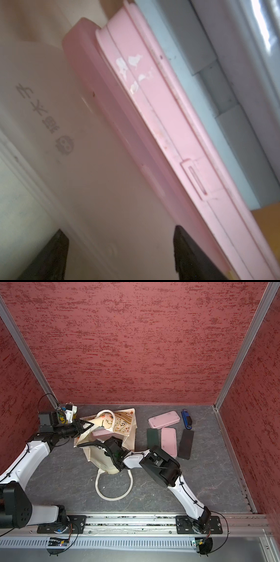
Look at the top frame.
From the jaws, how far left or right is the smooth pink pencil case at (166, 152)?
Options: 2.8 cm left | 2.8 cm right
2.8 cm right
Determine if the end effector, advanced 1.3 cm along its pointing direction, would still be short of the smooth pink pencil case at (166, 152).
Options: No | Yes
Yes
